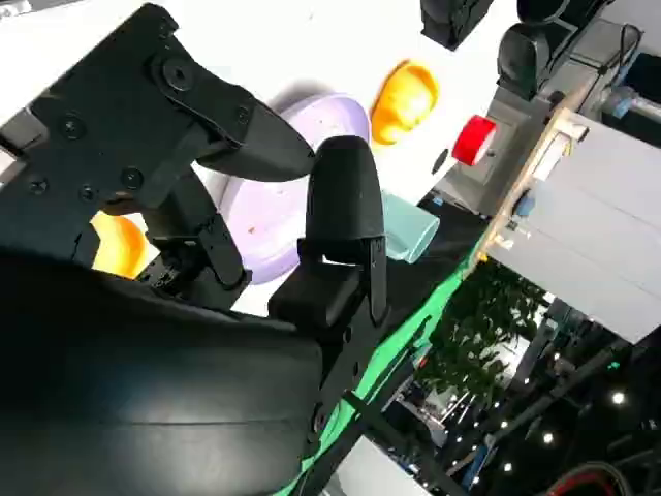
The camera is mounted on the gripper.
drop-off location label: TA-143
<question>Ranking pixel [548, 230] and the spot @ [475, 140] by distance from the camera, which comes out farther?</question>
<answer>pixel [548, 230]</answer>
<question>Tell me the distance from the camera to pixel [561, 368]. (in m) Just the number.</question>
<answer>4.30</answer>
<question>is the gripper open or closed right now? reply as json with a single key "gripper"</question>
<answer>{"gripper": "open"}</answer>
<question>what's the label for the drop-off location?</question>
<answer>TA-143</answer>
<question>how far away is the plate @ [341, 116] from the camera in this shot
(in m) Just the number.</question>
<answer>0.37</answer>
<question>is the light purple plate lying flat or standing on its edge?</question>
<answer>lying flat</answer>
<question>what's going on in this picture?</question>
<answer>a black robot gripper is over a white table with a light purple plate, some yellow-orange items, a pale teal cup-like object and a red round thing, with a plant and a dark room in the background.</answer>
